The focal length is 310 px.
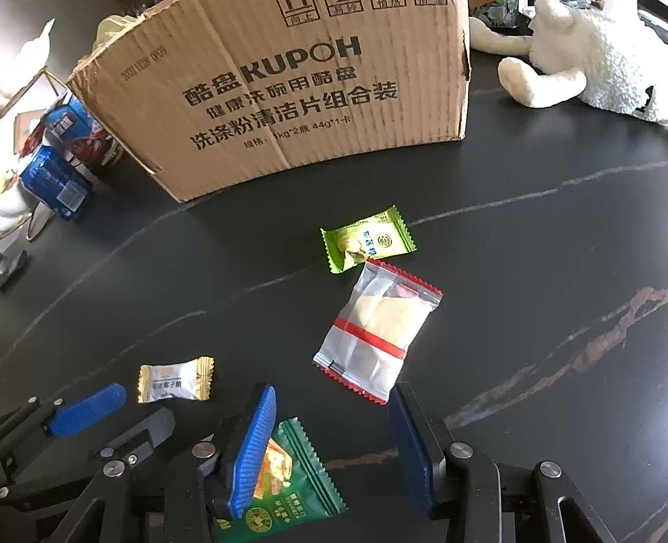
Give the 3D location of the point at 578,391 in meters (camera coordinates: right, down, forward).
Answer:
(0.124, 0.056, 0.113)

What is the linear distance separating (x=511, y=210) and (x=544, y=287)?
0.052 m

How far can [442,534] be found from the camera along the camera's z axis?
0.101 m

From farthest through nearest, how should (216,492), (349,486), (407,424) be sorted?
(349,486), (407,424), (216,492)

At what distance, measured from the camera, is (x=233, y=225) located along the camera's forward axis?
21.4 centimetres

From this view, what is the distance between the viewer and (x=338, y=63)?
5.70 inches

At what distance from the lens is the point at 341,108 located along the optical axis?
0.175m

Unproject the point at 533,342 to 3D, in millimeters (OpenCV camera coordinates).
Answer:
(100, 33, 132)

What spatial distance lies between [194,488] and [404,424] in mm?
64

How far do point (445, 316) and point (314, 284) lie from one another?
7.3 centimetres

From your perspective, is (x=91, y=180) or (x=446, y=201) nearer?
(x=446, y=201)

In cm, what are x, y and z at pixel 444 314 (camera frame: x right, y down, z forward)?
(5.6, 2.1, 15.0)

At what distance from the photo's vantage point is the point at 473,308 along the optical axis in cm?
14.8

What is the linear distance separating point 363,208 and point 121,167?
0.341 metres

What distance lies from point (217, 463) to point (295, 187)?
0.183 metres

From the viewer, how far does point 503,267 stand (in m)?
0.153

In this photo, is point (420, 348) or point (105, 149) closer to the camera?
point (420, 348)

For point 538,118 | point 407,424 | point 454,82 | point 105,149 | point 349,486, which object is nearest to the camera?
point 407,424

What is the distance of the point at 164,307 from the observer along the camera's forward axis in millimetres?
198

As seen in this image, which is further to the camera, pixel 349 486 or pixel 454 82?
pixel 454 82

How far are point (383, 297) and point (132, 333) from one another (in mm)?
183

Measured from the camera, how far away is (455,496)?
5.8cm

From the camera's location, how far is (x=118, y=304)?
0.214 meters
